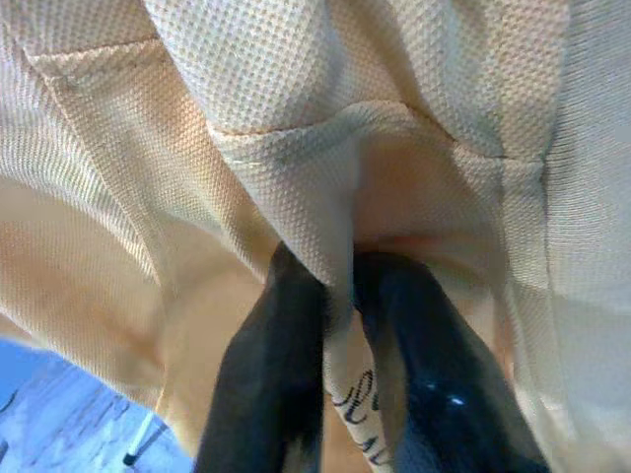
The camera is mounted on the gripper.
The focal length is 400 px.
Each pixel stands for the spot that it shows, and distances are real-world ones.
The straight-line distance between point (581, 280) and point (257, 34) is eighty-four millimetres.
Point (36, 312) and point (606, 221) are one hundred fifty millimetres apart.
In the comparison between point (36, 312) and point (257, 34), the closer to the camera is point (257, 34).
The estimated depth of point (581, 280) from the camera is eighty-nine millimetres.
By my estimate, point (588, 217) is seventy-seven millimetres from the camera.
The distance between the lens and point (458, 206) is eighty-two millimetres.
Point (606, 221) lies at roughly seventy-eight millimetres from the camera.
